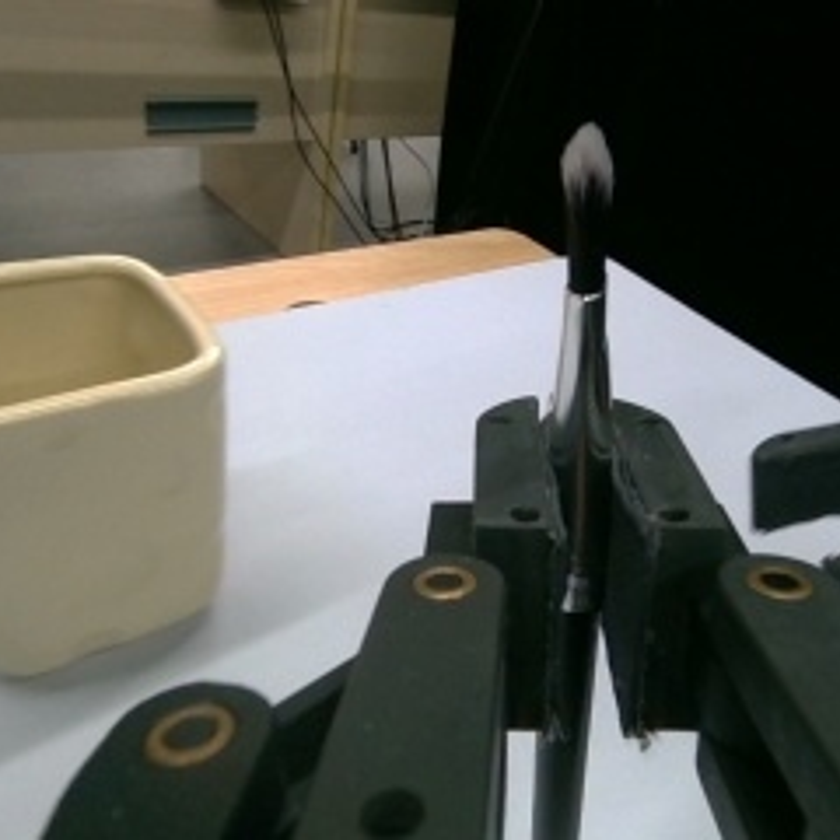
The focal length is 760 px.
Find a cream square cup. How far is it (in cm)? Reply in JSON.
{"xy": [50, 460], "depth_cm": 19.2}
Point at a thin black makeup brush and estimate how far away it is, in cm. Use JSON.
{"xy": [582, 299], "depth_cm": 9.2}
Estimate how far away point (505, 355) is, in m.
0.47
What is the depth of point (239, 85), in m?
1.43
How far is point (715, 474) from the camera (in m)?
0.41
